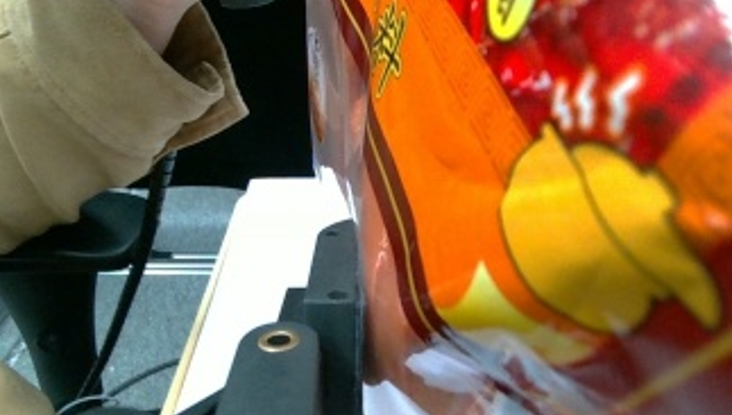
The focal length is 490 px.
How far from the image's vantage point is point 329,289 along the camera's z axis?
8.8 centimetres

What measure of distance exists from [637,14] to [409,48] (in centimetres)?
3.1

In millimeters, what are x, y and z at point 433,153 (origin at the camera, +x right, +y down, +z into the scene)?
(8, -7, 60)

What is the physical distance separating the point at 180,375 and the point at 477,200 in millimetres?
291

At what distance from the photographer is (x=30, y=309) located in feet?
1.457

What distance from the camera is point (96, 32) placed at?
0.810 ft

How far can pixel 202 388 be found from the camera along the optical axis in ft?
0.943

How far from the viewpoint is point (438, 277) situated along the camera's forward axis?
0.197ft

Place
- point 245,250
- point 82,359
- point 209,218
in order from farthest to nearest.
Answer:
point 209,218
point 82,359
point 245,250

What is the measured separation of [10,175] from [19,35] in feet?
0.331

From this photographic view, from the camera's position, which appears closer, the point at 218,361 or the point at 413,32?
the point at 413,32

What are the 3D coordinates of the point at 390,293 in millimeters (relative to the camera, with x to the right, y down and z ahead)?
(4, 13, 71)

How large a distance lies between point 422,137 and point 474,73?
0.037ft

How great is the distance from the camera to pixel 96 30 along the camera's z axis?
246 mm

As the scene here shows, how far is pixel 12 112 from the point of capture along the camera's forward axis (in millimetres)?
273

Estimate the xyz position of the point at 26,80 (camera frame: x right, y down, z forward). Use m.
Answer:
(-0.181, -0.068, 0.264)

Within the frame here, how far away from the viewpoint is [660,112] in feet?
0.121

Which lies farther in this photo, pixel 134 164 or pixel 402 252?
pixel 134 164

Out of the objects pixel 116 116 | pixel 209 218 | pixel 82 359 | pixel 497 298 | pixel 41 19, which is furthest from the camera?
pixel 209 218

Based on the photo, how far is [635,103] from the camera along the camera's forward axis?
0.038 m

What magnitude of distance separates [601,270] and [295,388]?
0.136 feet

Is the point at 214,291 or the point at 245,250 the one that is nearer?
the point at 214,291

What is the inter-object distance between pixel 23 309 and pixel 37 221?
15.4cm
